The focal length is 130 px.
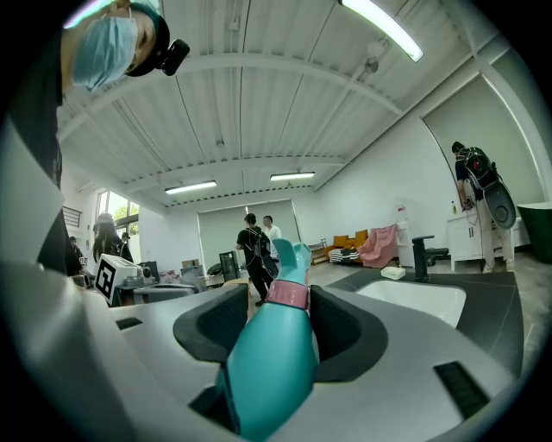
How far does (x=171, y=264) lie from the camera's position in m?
3.639

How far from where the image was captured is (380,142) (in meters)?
2.281

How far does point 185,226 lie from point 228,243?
1659mm

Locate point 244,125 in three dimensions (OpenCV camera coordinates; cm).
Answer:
(-54.1, -155.3, 180.8)

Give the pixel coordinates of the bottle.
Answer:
[269,358]

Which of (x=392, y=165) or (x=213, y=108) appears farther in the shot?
(x=392, y=165)

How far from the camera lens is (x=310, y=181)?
476.0 centimetres

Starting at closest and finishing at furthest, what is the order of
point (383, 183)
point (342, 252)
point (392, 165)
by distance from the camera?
point (392, 165) → point (383, 183) → point (342, 252)

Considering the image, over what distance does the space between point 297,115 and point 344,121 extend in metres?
0.998

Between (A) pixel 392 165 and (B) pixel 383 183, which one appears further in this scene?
(B) pixel 383 183

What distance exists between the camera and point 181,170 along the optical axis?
7.696ft

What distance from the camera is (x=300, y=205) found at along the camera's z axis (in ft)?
16.660

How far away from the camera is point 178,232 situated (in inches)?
153.88

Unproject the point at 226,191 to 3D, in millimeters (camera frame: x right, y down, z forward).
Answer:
(-1688, -983, 4056)

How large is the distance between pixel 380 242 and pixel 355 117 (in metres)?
2.543

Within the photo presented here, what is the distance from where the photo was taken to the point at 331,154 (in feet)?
10.165

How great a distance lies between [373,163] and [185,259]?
20.503 feet

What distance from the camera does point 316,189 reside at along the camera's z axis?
512.1 cm
